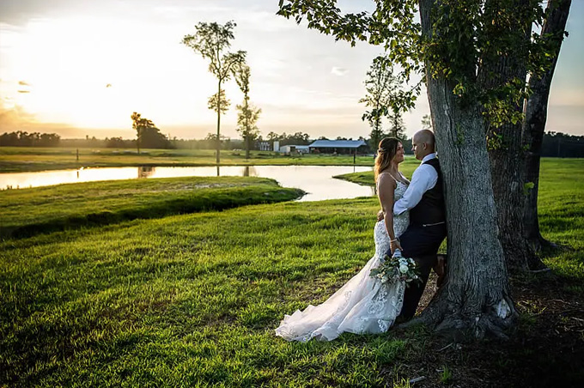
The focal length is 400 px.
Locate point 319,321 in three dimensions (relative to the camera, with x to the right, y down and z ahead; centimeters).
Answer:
(36, 169, 528)

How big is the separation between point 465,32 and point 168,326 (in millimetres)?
5187

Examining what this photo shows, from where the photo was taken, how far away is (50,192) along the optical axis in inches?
830

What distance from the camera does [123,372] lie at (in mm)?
4406

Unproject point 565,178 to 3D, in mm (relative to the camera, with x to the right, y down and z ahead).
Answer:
(18767, -1090, 27312)

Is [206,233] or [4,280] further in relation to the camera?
[206,233]

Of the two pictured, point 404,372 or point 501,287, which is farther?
point 501,287

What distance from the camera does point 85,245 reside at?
426 inches

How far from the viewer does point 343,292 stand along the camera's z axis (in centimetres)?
564

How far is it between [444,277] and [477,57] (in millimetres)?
2845

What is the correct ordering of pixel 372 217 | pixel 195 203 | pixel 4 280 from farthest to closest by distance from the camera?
pixel 195 203 > pixel 372 217 > pixel 4 280

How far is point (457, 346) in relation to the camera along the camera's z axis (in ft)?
14.7

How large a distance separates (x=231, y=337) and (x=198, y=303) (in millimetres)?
1380

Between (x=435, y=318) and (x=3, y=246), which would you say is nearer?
(x=435, y=318)

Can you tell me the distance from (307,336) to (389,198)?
2.04 metres

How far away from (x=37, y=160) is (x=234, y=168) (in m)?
21.9

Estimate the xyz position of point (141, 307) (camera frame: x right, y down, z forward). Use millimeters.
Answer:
(-2378, 1795, 6281)

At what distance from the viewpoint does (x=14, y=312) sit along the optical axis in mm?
6238

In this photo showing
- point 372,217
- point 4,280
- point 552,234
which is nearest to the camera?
point 4,280

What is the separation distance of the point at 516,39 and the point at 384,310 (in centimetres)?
353

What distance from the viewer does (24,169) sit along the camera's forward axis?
1234 inches

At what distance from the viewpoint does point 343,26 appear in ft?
16.6

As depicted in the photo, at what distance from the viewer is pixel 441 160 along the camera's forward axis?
5051mm
